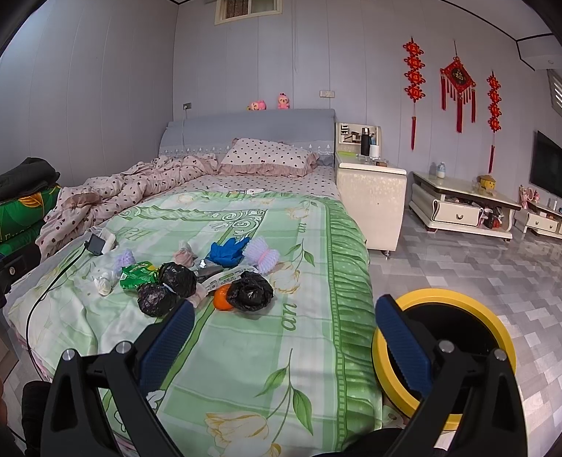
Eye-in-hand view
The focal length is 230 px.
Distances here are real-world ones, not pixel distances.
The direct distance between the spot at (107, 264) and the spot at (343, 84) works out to 2.528 m.
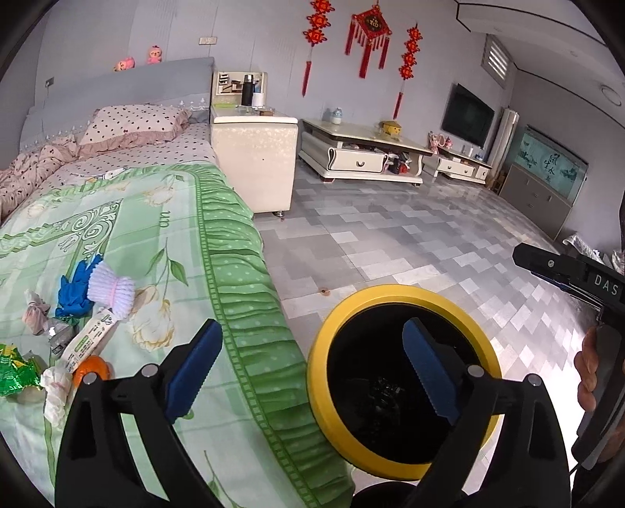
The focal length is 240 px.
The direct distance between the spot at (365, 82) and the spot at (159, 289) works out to 2.802 m.
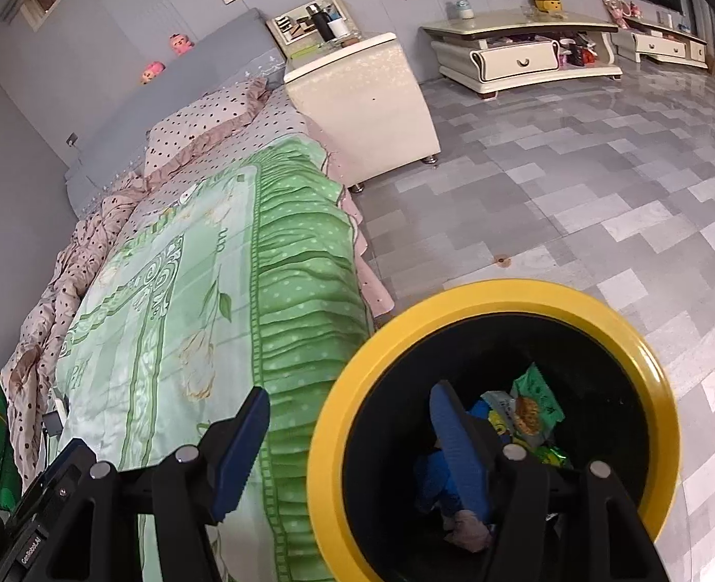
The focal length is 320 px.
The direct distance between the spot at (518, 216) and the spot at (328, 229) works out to 0.781 m.
